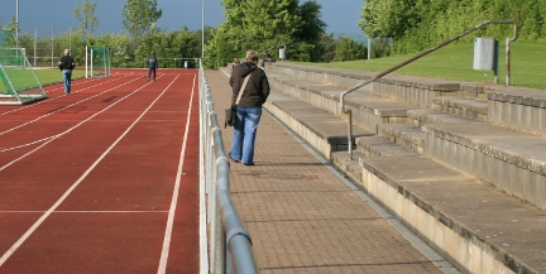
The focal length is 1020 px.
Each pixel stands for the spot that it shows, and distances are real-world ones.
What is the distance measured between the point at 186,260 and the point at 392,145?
583cm

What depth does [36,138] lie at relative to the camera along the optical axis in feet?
74.4

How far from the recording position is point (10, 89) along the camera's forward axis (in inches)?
1394

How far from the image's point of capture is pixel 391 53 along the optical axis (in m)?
70.3

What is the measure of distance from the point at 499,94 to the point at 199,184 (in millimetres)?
4788

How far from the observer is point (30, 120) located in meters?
27.7

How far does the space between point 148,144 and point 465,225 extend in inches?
546

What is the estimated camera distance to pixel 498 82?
19122mm

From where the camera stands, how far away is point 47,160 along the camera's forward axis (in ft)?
60.6

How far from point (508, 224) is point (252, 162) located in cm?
818

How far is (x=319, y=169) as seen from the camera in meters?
16.1

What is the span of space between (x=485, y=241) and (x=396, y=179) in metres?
3.67

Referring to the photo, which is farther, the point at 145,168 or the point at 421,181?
the point at 145,168

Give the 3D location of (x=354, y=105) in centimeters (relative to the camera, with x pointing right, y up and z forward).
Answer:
(158, 61, 2024)

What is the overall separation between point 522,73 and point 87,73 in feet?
149

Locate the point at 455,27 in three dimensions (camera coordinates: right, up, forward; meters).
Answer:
(8.63, 5.20, 49.81)

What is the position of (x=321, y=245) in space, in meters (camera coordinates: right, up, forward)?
(0.47, -1.05, 9.89)

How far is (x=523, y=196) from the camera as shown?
950 cm

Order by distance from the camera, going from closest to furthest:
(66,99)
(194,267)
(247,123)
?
(194,267)
(247,123)
(66,99)

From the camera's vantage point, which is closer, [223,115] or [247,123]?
[247,123]

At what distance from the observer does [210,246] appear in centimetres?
998

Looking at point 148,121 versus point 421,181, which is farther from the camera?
point 148,121

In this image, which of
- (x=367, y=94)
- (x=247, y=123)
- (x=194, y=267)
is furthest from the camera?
(x=367, y=94)
